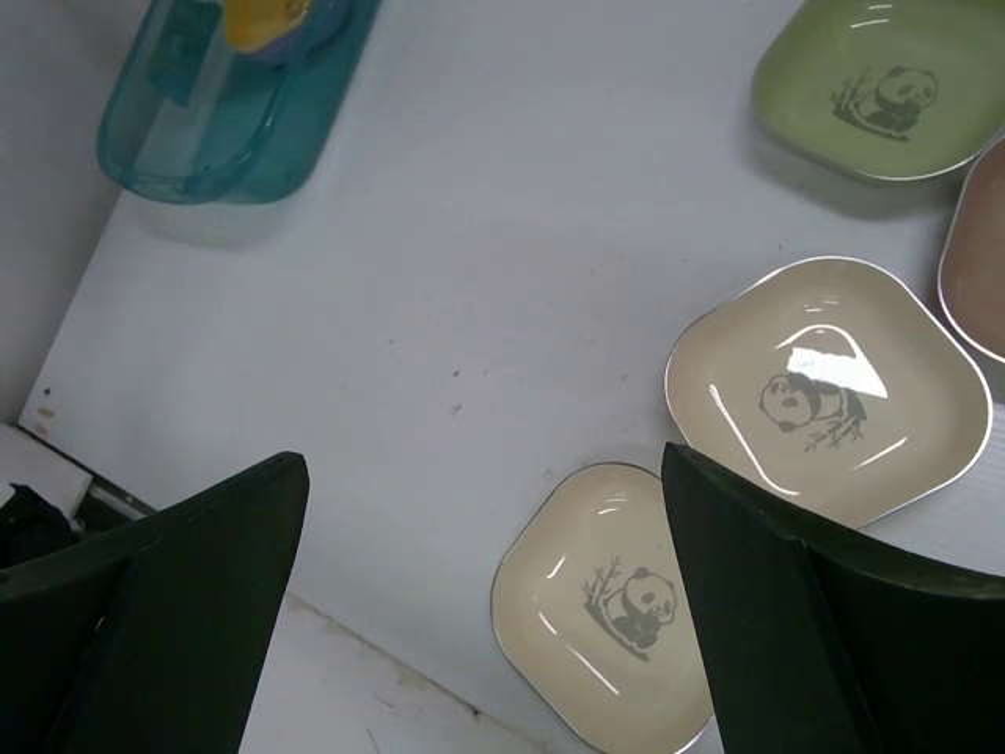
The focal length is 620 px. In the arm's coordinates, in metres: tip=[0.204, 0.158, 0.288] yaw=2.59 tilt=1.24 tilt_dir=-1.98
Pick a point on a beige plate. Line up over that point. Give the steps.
Beige plate: at (822, 384)
Where the gripper would land: (676, 543)
Gap right in the image: about 0.095 m
Gap up in the image: about 0.086 m
Image right, in the arm's axes = (cos(yaw), sin(yaw)) = (cos(2.59), sin(2.59)) = (-0.852, 0.524)
Image up, in the arm's axes = (-sin(yaw), cos(yaw)) = (-0.524, -0.852)
Move = gap right * image right + gap up * image up = 0.095 * (-0.852, 0.524) + 0.086 * (-0.524, -0.852) = (-0.126, -0.023) m
Goal = tip + move = (0.204, 0.158) + (-0.126, -0.023) = (0.078, 0.135) m
Distance to move = sqrt((-0.126)^2 + (-0.023)^2) = 0.128 m
Lined up before moving (within 0.02 m)? 0.128 >= 0.02, so no
